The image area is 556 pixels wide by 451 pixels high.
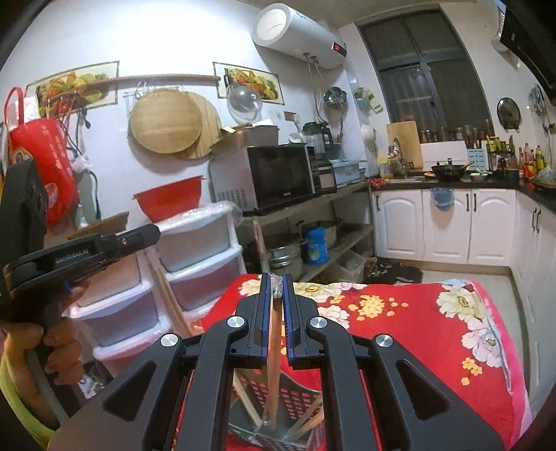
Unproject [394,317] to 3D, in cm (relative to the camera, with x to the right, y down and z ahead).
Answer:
(26.7, 20.1, 39.6)

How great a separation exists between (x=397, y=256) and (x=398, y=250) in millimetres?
59

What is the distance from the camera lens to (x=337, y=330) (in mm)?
73

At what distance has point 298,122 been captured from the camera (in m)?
1.544

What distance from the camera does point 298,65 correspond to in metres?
1.535

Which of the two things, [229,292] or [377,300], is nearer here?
[377,300]

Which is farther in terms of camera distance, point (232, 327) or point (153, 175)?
point (153, 175)

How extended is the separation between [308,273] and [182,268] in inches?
24.22

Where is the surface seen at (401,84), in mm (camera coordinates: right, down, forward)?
(1346, -1551, 1608)

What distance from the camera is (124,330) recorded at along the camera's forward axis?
0.527m

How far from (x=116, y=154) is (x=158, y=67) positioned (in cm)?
55.7

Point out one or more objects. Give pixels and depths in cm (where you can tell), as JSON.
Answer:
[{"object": "wooden utensil handle", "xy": [275, 333]}, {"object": "perforated metal holder", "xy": [295, 392], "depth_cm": 19.9}]

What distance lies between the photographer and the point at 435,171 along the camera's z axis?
126.4 cm

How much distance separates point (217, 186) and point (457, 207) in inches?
62.41

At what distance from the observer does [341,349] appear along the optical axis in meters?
0.064

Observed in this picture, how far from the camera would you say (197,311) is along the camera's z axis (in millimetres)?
700

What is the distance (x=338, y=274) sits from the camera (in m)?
1.317

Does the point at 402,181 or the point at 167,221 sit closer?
the point at 167,221
